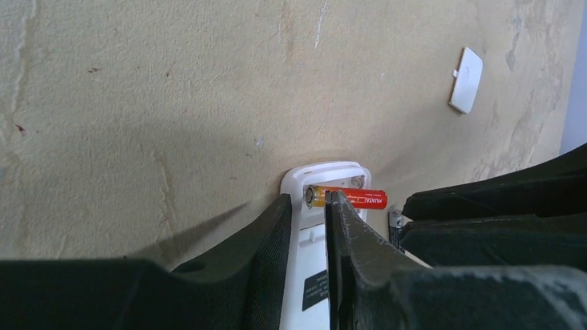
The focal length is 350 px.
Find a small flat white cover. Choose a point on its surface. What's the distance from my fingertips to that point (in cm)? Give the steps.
Where the fingertips would meet: at (312, 197), depth ≈ 14.8 cm
Small flat white cover: at (467, 91), depth ≈ 28.5 cm
Forward = object depth − fingertip depth = 28.5 − 14.8 = 13.7 cm
Right of the fingertips ≈ 12.1 cm
Down from the fingertips ≈ -6.5 cm
Total distance = √(forward² + right² + down²) = √(13.7² + 12.1² + (-6.5)²) = 19.4 cm
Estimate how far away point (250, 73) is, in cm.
14.1
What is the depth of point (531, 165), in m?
0.515
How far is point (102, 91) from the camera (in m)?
0.105
